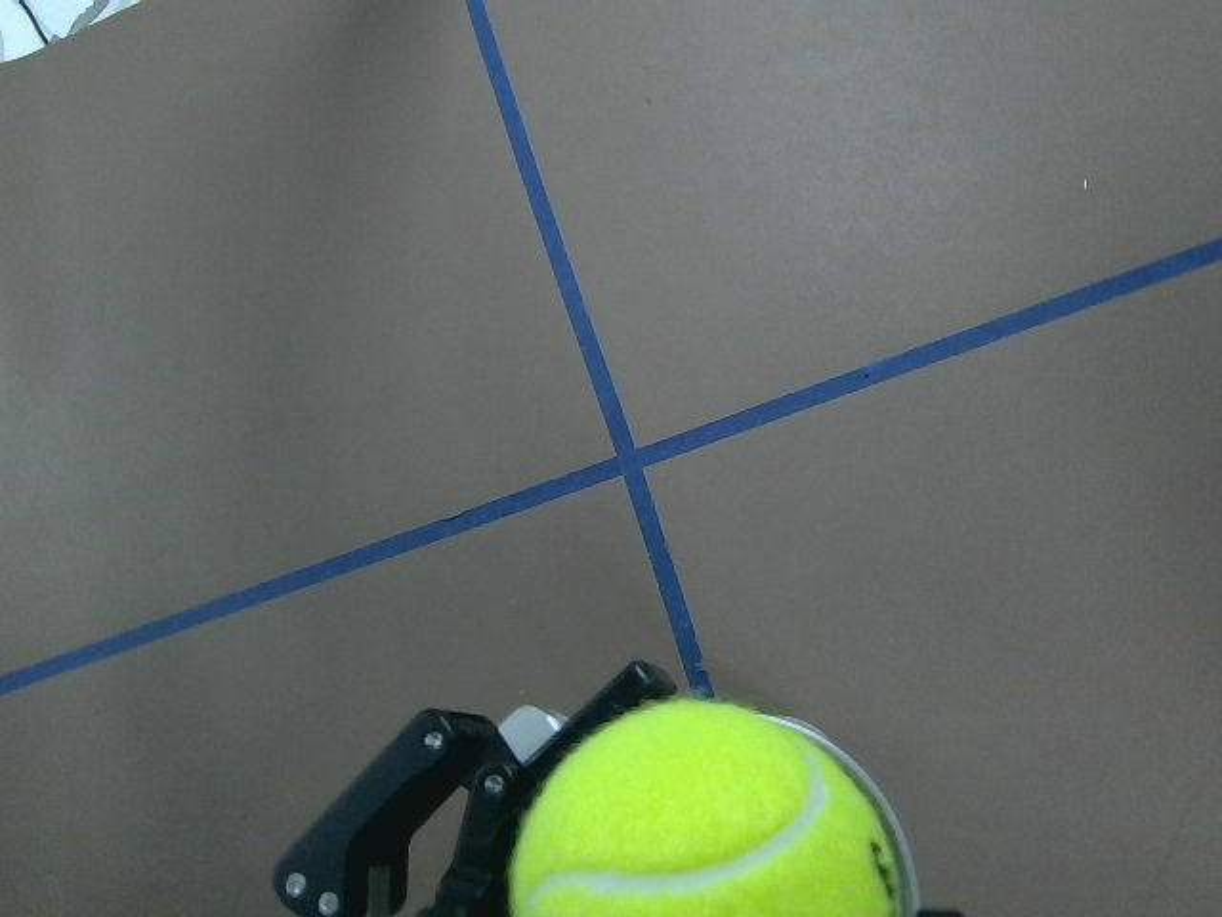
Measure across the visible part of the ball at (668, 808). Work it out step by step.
Real size ~ 6.8 cm
Endpoints: (531, 808), (873, 808)
Size in pixels = 873 - 531 = 342 px
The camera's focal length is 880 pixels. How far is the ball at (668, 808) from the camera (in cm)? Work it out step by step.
Depth = focal length * real size / size in pixels = 880 * 6.8 / 342 = 17.5 cm
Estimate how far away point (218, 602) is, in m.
0.466
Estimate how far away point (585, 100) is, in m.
0.484
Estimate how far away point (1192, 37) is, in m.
0.423
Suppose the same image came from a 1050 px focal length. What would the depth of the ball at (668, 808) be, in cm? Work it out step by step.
Depth = focal length * real size / size in pixels = 1050 * 6.8 / 342 = 20.9 cm
